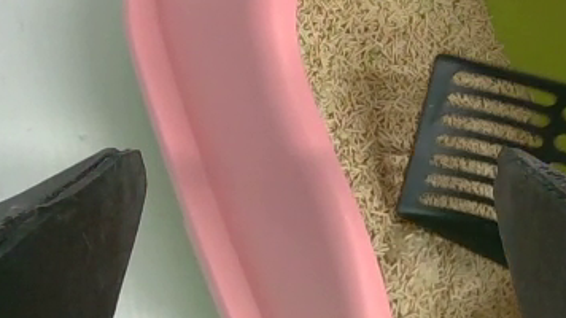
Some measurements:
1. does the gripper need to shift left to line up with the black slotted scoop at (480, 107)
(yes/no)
No
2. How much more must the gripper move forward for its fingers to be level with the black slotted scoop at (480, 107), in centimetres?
The black slotted scoop at (480, 107) is 11.9 centimetres ahead.
